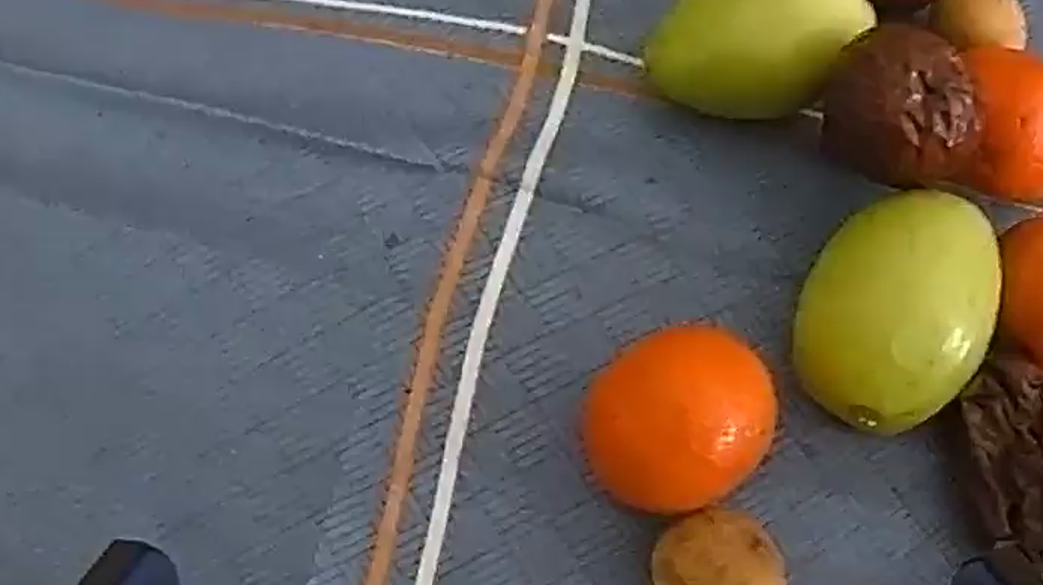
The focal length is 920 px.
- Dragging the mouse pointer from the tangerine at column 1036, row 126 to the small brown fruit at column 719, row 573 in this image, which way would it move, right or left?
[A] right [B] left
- [B]
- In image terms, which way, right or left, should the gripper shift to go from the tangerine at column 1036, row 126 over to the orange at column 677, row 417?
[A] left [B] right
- [A]
